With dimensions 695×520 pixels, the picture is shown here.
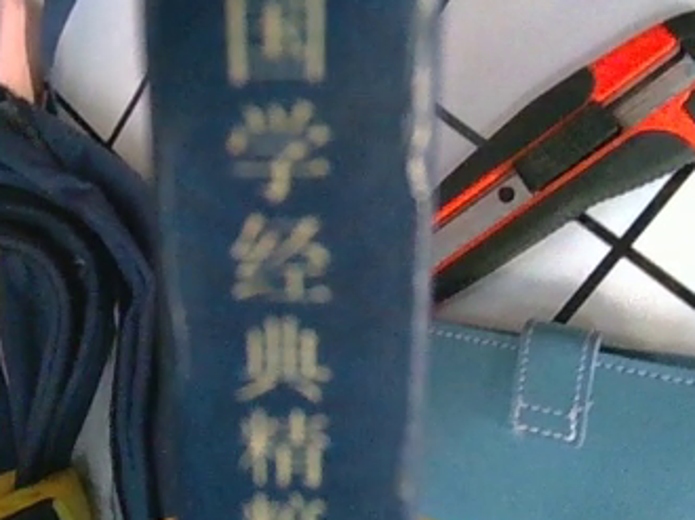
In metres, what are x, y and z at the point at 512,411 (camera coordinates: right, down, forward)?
(0.049, 0.045, 0.254)

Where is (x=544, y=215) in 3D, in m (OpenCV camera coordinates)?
(0.059, -0.014, 0.259)

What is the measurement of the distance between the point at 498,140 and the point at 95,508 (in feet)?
0.750

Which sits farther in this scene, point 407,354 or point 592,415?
point 592,415

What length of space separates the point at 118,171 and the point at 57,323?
0.067m

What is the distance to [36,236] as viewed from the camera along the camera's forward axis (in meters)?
0.321

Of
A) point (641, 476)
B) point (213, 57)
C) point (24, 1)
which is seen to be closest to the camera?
point (213, 57)

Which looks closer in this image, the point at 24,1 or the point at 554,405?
the point at 554,405

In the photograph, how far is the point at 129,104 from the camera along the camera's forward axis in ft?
1.185

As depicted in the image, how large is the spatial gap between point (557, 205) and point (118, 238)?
0.163 metres

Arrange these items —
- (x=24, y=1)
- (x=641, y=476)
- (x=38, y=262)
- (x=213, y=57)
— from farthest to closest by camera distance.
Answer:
(x=24, y=1) → (x=38, y=262) → (x=641, y=476) → (x=213, y=57)

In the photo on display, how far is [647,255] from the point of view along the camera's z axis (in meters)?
0.258

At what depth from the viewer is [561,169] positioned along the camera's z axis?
255mm

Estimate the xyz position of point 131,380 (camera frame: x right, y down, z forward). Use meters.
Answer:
(-0.085, 0.047, 0.324)

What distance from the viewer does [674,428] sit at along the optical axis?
234 mm

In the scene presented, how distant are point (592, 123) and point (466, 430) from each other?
0.100m

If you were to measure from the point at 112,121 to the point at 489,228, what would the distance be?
0.612 feet

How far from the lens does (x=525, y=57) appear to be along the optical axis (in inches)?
10.93

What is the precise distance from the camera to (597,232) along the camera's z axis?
26.5 centimetres

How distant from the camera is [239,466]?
49mm

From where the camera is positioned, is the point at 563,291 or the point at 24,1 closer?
the point at 563,291

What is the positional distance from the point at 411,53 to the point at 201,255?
0.052 feet

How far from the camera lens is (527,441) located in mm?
252
